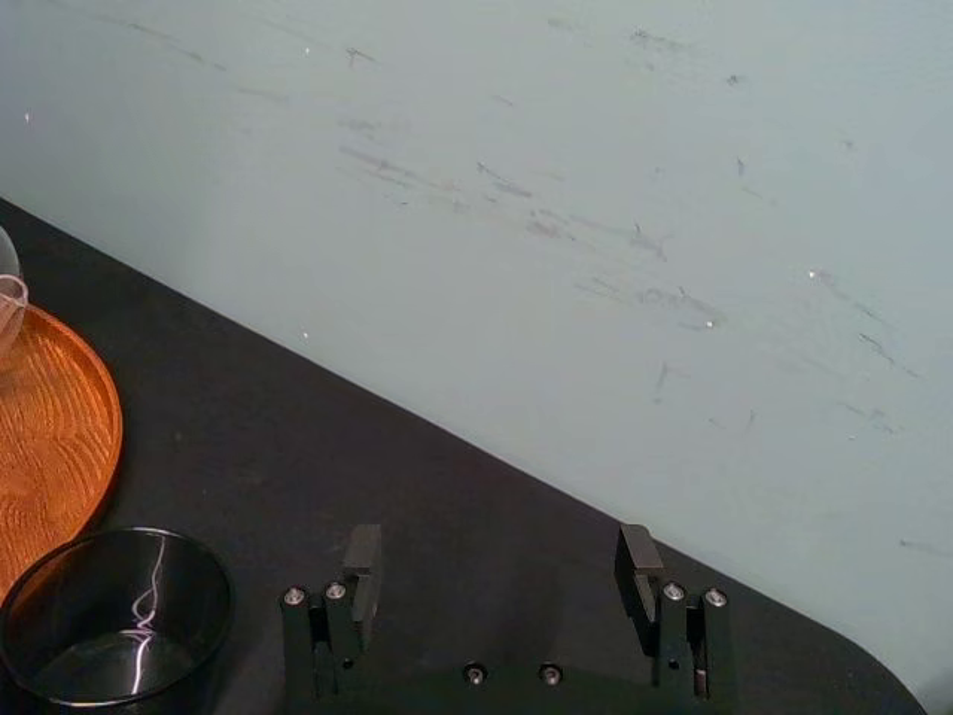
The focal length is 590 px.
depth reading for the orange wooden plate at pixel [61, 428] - 30.7 centimeters
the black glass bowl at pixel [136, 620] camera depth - 22.9 centimeters
